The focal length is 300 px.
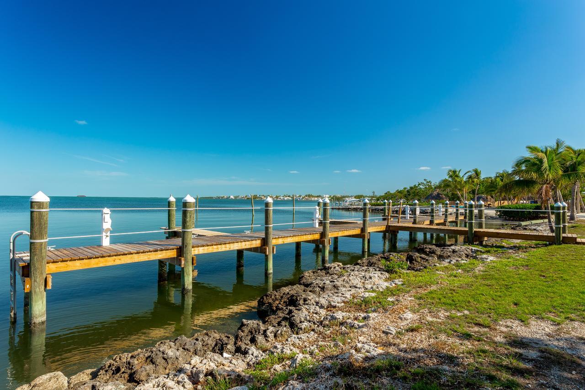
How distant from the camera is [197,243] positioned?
29.7 ft

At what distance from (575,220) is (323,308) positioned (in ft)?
82.2

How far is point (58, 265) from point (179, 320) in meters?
2.86

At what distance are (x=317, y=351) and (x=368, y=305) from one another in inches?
88.5

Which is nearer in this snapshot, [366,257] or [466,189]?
[366,257]

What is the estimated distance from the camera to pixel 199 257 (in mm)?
14641

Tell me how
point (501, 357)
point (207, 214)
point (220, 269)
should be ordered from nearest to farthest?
1. point (501, 357)
2. point (220, 269)
3. point (207, 214)

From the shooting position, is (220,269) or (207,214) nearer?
(220,269)

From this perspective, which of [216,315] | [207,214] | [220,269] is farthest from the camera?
[207,214]

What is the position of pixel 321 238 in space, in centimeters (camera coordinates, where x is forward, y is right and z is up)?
(1249, 122, -181)

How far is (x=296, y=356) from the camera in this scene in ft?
13.3

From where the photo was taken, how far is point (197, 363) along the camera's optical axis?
4.21 m

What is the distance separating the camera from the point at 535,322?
4.78 metres

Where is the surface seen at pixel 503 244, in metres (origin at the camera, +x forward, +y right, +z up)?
(12.88, 8.99, -2.10)

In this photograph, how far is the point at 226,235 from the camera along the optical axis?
11203 mm

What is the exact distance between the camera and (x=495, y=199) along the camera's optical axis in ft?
147

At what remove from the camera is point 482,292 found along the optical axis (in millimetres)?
6371

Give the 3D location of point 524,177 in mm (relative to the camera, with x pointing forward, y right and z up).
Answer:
(16500, 12669, 949)

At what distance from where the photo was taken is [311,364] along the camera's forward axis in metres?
3.76

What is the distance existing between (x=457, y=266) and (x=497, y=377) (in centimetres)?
653

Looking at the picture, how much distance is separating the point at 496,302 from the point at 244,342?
4.72 meters

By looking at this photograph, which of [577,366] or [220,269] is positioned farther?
[220,269]

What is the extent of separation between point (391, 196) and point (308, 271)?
65.5 metres
